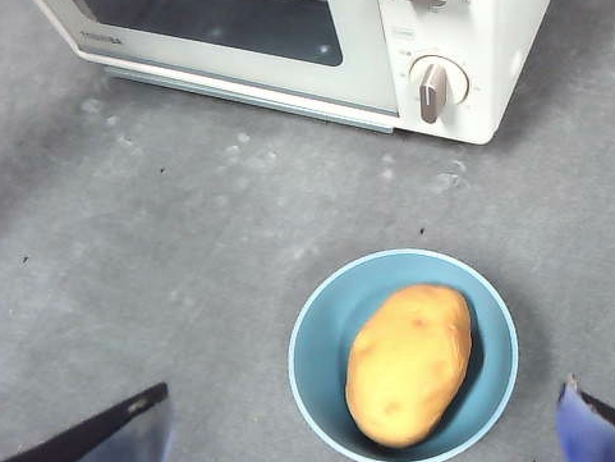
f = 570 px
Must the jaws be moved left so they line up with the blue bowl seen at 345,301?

yes

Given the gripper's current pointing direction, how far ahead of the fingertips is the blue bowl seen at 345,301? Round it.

20 cm

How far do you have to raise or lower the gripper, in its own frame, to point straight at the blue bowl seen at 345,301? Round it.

down by 6 cm

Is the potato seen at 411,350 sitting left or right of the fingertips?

right

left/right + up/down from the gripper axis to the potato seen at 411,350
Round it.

right by 2 cm, then down by 7 cm

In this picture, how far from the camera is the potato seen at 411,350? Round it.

30 cm

